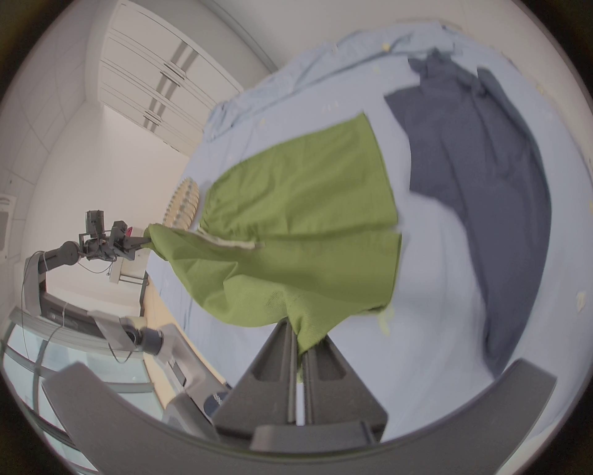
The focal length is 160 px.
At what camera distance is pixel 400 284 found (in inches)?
6.55

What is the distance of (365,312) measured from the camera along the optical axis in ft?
0.584

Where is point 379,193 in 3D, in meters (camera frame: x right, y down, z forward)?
(0.118, -0.063, 0.207)

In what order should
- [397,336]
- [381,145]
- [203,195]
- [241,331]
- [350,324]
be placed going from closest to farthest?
[397,336] → [350,324] → [381,145] → [241,331] → [203,195]

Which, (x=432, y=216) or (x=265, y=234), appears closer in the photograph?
(x=432, y=216)

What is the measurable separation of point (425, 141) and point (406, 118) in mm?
72

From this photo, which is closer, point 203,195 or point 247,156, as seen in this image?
point 247,156

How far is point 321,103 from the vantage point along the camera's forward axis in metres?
0.364

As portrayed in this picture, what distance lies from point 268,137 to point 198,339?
60.3cm

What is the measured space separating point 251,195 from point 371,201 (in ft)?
0.860

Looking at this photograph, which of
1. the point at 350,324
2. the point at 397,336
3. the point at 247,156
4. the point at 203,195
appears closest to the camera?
the point at 397,336

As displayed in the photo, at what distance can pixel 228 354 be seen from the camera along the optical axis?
0.867 feet

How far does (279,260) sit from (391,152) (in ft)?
0.846

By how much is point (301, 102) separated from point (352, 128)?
0.927 ft

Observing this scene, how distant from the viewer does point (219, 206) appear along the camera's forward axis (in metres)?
0.413

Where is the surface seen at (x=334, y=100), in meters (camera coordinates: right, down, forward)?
(0.102, -0.368, 0.341)

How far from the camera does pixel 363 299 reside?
0.582 feet

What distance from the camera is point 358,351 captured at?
16.5 centimetres

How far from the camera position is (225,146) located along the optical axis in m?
0.641

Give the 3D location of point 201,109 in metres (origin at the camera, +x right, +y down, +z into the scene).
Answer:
(-0.927, -1.253, 1.155)

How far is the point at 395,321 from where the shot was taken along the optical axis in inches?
6.14

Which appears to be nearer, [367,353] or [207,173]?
[367,353]

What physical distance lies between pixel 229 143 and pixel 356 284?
759mm
